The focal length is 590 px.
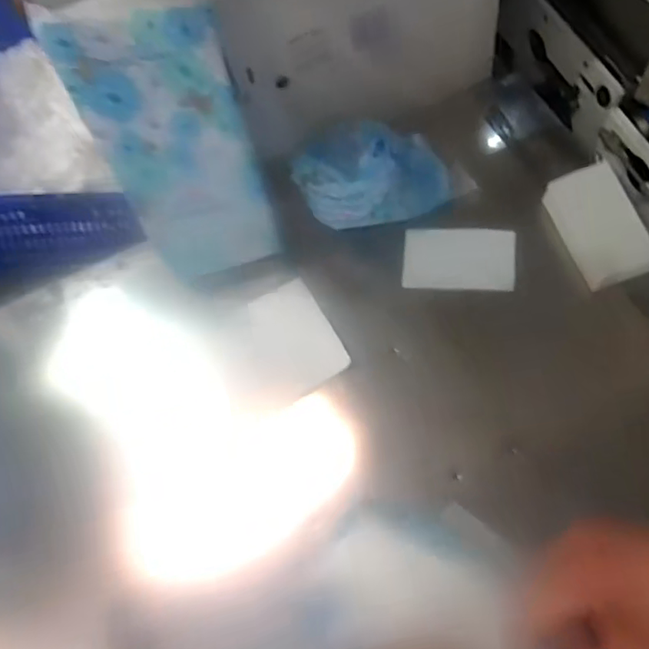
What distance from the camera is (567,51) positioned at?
2.796 feet

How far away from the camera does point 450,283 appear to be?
0.80 m

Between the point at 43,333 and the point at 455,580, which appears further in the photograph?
the point at 43,333

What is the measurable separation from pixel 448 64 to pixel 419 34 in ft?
0.19

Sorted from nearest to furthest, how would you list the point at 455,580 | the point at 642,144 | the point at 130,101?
the point at 455,580 → the point at 130,101 → the point at 642,144

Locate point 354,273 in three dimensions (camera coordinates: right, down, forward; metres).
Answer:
(0.045, -0.071, 0.820)

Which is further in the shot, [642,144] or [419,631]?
[642,144]

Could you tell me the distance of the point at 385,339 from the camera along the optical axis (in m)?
0.78

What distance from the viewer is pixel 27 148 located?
5.063 feet

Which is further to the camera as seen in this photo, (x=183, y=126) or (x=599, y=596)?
(x=183, y=126)

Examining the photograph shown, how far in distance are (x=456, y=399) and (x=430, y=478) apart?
0.11m

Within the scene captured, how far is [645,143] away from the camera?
0.74m

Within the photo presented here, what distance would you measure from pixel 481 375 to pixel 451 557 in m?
0.55

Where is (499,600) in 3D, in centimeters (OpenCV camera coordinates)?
(9.7, 15.3, 31.2)

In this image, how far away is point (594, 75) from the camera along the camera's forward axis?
2.675 feet

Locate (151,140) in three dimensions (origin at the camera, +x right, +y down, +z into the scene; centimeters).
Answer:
(-18.5, -20.0, 67.3)

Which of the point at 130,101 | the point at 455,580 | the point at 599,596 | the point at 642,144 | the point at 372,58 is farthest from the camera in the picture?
the point at 372,58

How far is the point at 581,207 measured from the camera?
73.5 cm

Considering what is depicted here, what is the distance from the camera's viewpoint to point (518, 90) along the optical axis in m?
0.96

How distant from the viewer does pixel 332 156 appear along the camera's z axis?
30.71 inches

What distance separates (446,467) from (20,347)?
0.58 metres

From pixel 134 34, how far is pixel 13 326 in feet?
1.46

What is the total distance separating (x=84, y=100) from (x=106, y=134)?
40 millimetres
